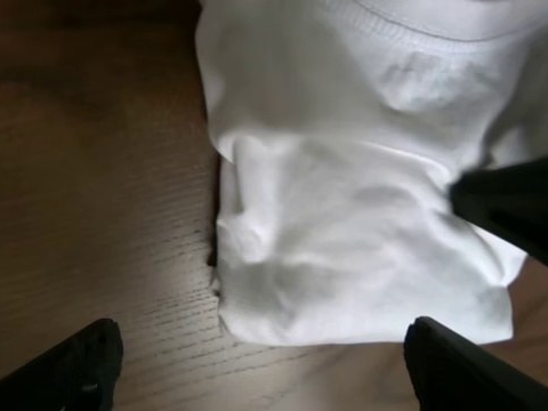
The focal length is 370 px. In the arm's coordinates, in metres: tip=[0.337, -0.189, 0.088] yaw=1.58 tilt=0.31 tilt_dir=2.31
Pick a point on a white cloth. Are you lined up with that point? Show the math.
White cloth: at (375, 95)
Where the gripper would land: (222, 238)
Gap right in the image ≈ 0.066 m
Gap up in the image ≈ 0.063 m
Image right, in the arm's axes = (cos(yaw), sin(yaw)) = (cos(1.58), sin(1.58)) = (-0.009, 1.000)
Image up, in the arm's axes = (-sin(yaw), cos(yaw)) = (-1.000, -0.009)
Move = gap right × image right + gap up × image up = 0.066 × (-0.009, 1.000) + 0.063 × (-1.000, -0.009) = (-0.064, 0.065) m
New position = tip + move = (0.337, -0.189) + (-0.064, 0.065) = (0.273, -0.124) m
Distance to move = √((-0.064)² + 0.065²) = 0.091 m
Lined up (within 0.02 m)? 0.091 ≥ 0.02, so no
